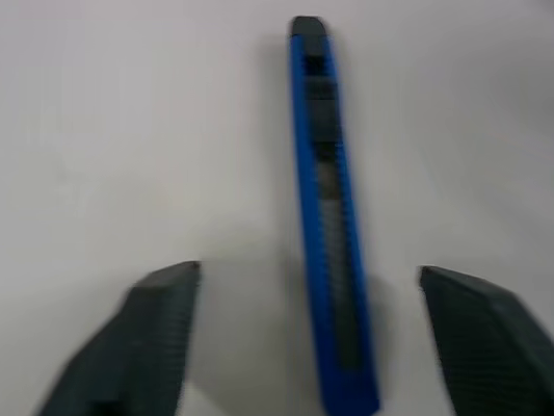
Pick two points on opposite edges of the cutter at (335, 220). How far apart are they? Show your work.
Real size ≈ 1.5 cm
Endpoints: (302, 225), (356, 218)
Size in the image = √((356 - 302)² + (225 - 218)²) = 54 px
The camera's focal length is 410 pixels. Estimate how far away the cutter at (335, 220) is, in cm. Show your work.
Distance from the camera = focal length · real size / size in the image = 410 · 1.5 / 54 = 11.4 cm
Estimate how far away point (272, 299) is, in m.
0.112
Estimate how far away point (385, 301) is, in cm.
11.3
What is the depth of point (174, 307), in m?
0.081
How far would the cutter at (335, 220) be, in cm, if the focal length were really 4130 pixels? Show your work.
Distance from the camera = focal length · real size / size in the image = 4130 · 1.5 / 54 = 114.7 cm
